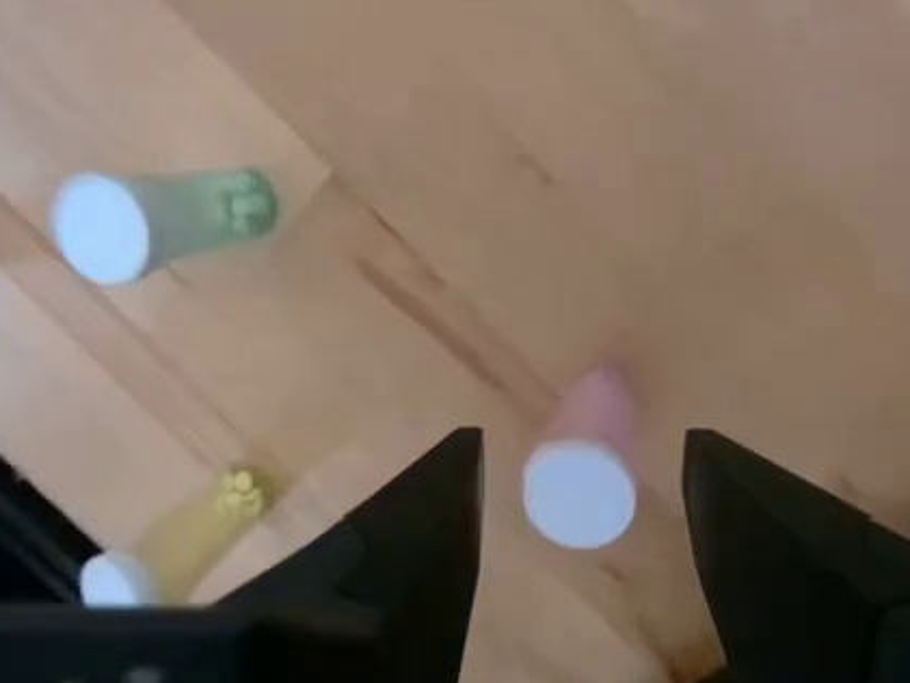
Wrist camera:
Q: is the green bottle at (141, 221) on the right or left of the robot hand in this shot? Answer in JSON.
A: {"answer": "left"}
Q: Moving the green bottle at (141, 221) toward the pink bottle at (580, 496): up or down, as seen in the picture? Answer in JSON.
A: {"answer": "down"}
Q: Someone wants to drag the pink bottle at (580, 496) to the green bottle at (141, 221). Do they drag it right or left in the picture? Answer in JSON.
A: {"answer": "left"}
